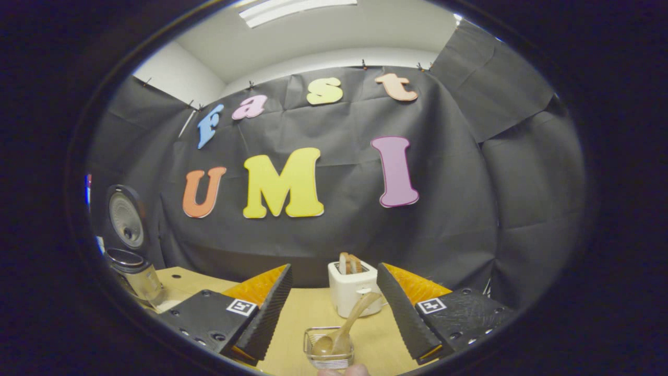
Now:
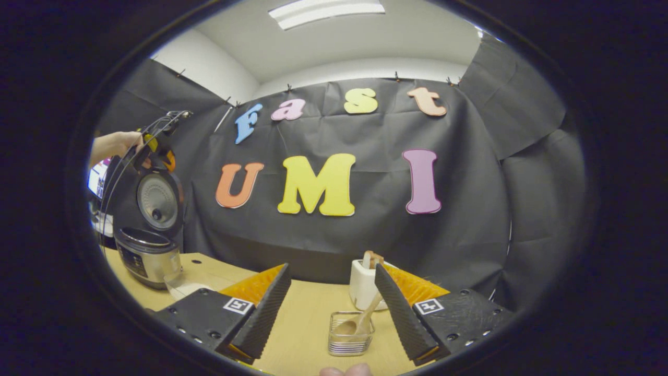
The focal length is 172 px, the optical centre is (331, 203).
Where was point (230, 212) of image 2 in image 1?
[198, 222]
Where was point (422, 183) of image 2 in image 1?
[395, 173]
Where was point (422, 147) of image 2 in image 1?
[392, 134]
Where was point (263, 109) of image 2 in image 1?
[225, 110]
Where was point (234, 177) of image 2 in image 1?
[198, 184]
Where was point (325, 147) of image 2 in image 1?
[288, 143]
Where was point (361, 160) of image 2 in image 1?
[327, 153]
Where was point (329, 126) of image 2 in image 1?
[291, 120]
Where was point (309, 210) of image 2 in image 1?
[275, 212]
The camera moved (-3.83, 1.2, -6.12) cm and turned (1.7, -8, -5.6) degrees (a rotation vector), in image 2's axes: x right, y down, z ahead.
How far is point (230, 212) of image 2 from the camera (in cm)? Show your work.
Same point in image 1: (198, 222)
Lens distortion: too large to triangulate
Estimated depth ≈ 88.6 cm
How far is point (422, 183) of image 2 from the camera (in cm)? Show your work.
Same point in image 1: (395, 173)
Lens distortion: too large to triangulate
Estimated depth ≈ 64.9 cm
